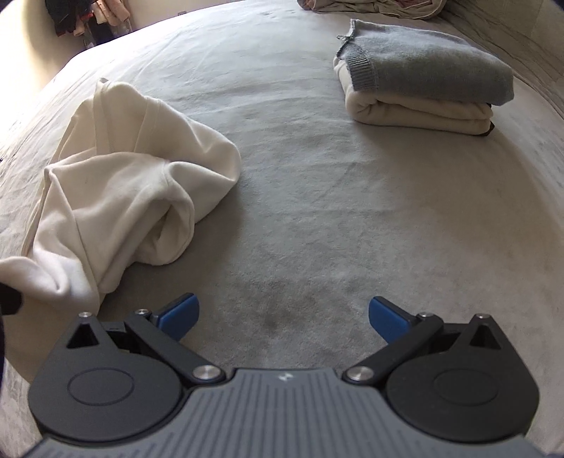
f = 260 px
Input: What depth would a depth sensor at the camera report for the cream garment @ column 419, row 112?
Output: 24.8 cm
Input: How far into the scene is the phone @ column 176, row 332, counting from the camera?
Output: Can't see any phone
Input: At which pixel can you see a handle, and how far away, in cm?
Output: Can't see any handle
